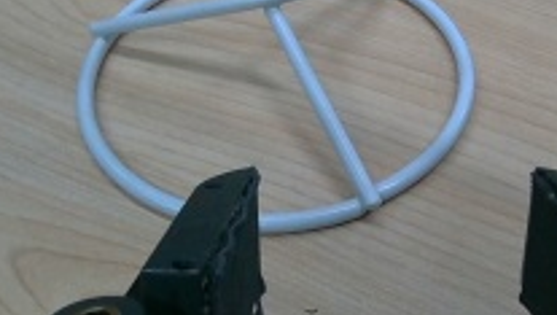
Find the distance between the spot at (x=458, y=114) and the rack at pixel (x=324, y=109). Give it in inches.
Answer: around 1.8 inches
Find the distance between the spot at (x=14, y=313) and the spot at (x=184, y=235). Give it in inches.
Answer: around 3.9 inches
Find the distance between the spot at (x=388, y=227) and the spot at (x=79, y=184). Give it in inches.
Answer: around 3.7 inches
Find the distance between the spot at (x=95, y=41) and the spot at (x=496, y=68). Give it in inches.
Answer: around 5.7 inches
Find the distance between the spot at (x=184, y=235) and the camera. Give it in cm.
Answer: around 8.1 centimeters
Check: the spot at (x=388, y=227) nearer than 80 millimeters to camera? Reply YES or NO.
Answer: NO
